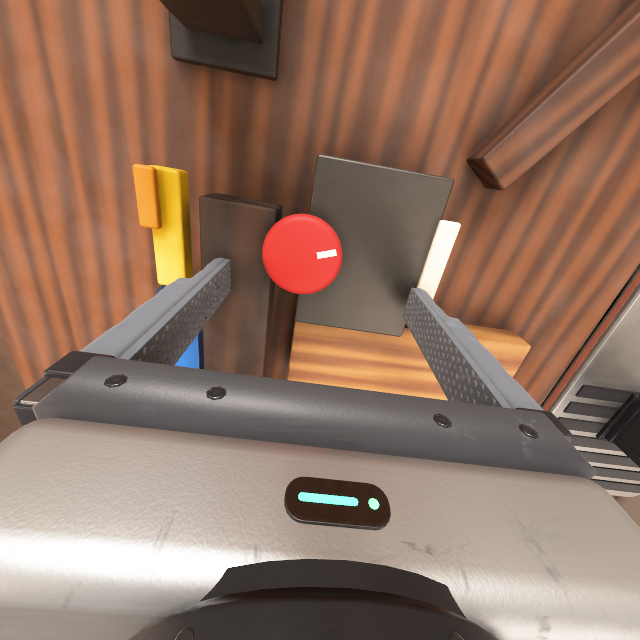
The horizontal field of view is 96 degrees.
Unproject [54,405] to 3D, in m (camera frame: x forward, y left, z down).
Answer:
(0.061, 0.056, 0.018)

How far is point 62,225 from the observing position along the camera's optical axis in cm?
24.6

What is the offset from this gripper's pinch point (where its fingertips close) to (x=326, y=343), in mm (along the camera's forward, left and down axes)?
(57, -6, 44)

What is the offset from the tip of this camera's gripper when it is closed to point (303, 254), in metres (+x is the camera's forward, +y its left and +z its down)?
(-0.026, 0.011, -0.019)

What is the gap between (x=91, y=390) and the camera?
66mm

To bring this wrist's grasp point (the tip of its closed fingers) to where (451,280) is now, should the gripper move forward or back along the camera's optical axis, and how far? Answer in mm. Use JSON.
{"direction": "forward", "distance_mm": 59}

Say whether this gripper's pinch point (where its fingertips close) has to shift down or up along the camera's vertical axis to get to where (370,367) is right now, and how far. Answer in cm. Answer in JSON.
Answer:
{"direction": "down", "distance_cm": 6.8}

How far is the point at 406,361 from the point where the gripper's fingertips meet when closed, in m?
0.122

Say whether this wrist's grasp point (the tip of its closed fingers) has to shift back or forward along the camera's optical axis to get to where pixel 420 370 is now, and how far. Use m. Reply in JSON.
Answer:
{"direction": "forward", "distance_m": 0.070}

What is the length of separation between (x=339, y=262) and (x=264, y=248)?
0.159ft

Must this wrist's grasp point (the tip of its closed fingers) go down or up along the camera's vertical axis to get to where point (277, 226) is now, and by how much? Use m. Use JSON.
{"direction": "up", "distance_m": 0.035}

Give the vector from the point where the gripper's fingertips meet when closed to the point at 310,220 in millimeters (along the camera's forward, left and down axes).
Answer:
(-35, 6, -38)

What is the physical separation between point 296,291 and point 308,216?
0.160 feet

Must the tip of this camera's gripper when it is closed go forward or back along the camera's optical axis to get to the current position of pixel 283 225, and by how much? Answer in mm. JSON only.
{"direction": "back", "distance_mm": 34}

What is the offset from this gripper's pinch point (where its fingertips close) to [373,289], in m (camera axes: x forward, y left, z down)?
(0.010, -0.040, -0.001)

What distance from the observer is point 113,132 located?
214 millimetres

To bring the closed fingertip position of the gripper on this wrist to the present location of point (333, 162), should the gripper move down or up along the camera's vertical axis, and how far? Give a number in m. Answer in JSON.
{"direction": "up", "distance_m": 0.076}

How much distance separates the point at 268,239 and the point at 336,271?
0.047 meters

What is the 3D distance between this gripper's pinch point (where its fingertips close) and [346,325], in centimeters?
4.2

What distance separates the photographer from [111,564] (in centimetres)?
4.0
